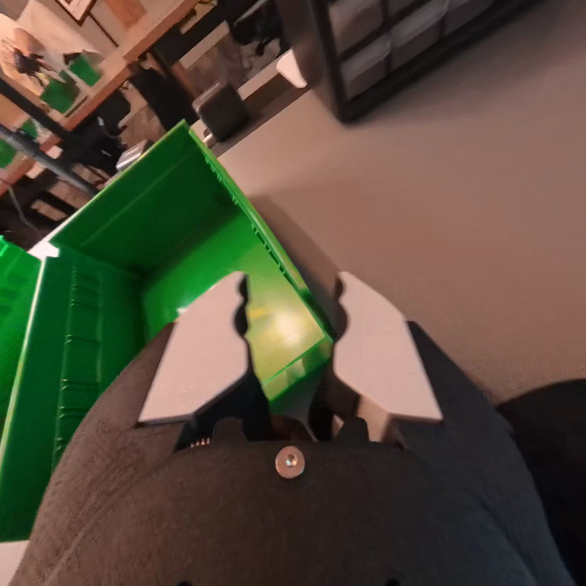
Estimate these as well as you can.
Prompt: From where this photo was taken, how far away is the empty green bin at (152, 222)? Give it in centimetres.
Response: roughly 31.0 cm

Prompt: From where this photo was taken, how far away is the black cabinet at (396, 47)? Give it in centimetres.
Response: roughly 26.3 cm

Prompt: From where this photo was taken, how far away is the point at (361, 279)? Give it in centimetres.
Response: roughly 21.3 cm

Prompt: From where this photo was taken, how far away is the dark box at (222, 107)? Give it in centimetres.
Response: roughly 40.0 cm

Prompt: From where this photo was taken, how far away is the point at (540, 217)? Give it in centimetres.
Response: roughly 17.4 cm

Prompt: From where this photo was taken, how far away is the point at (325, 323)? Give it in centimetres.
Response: roughly 13.4 cm

